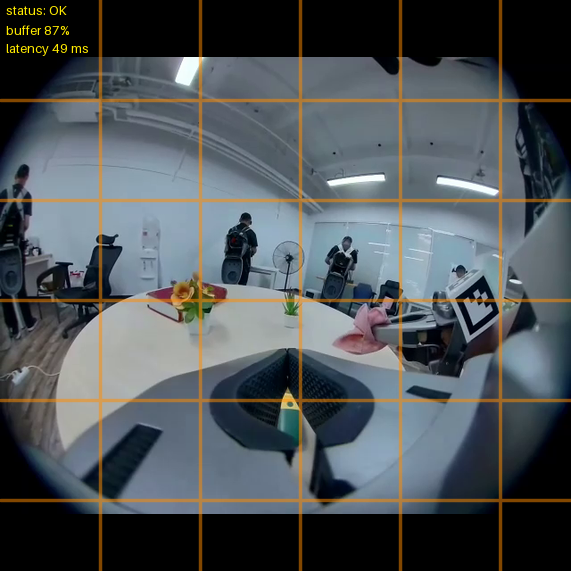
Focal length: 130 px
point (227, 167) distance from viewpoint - 2.2 m
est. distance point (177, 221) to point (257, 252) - 1.8 m
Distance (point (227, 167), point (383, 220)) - 4.0 m
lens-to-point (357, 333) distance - 0.2 m
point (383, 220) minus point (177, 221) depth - 1.1 m
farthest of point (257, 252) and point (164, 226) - point (257, 252)
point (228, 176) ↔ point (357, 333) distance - 3.5 m
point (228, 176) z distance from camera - 2.3 m
